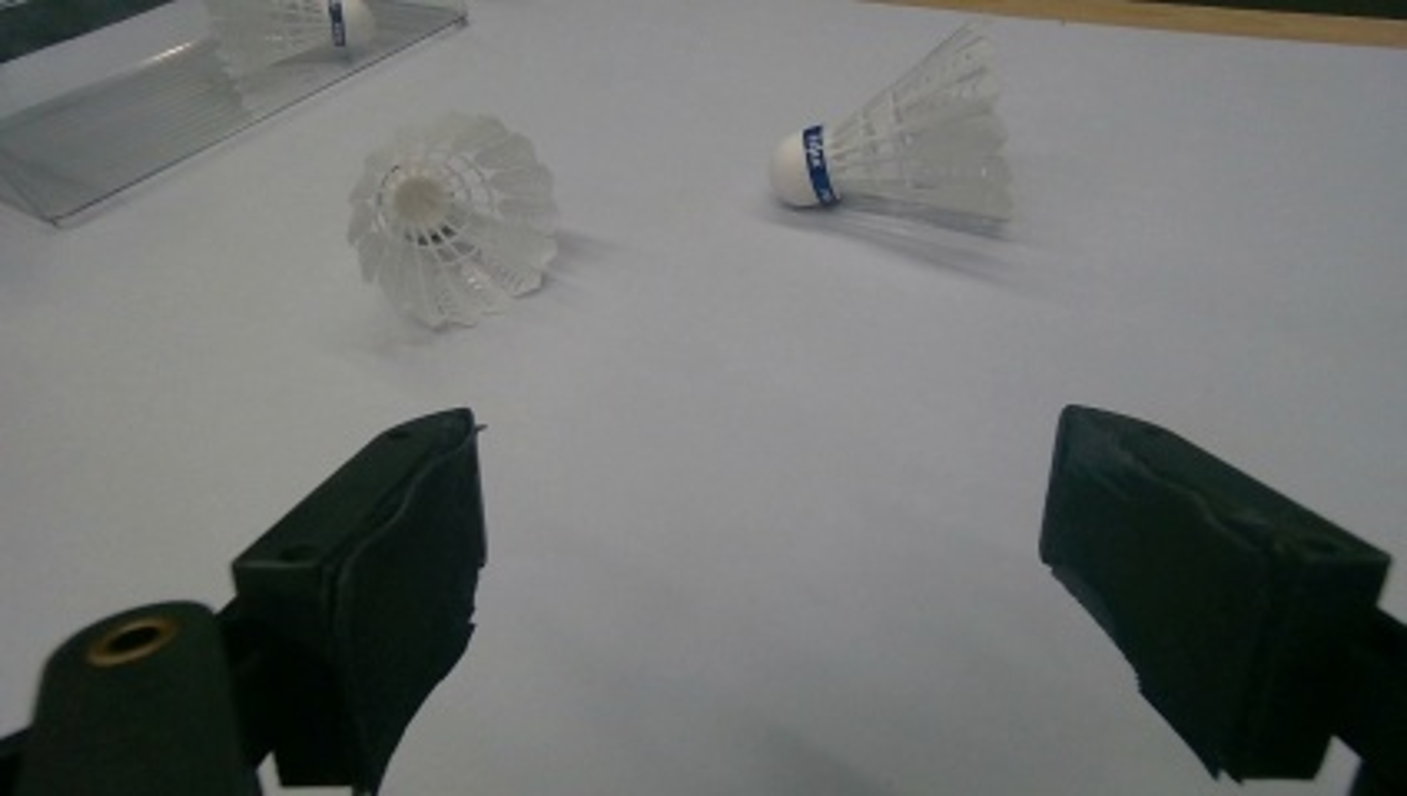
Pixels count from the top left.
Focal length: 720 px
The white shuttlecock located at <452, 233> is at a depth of 220mm.
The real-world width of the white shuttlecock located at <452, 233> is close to 62mm.
